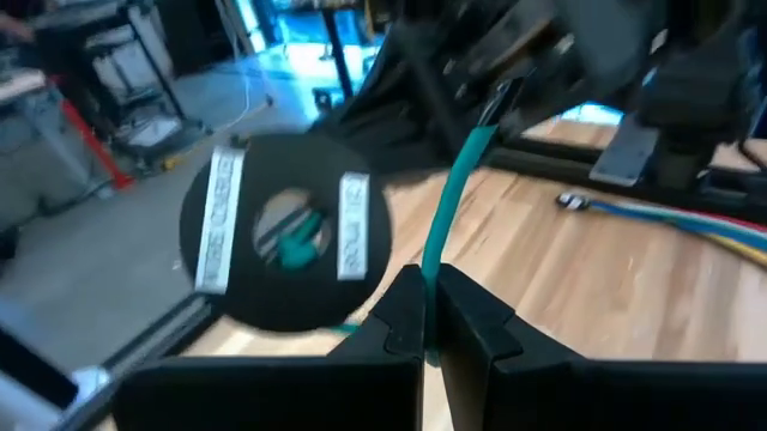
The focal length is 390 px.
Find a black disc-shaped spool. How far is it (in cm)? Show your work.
Pixel: (278, 299)
Edge pixels: (284, 331), (334, 140)
Apparent size = √((334 - 284)² + (331 - 140)²) = 197 px
Physical size ≈ 6.6 cm
Distance = focal length · physical size / apparent size = 390 · 6.6 / 197 = 13.1 cm
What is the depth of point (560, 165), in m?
0.52
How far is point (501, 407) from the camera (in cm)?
5.6
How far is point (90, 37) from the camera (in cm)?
271.2
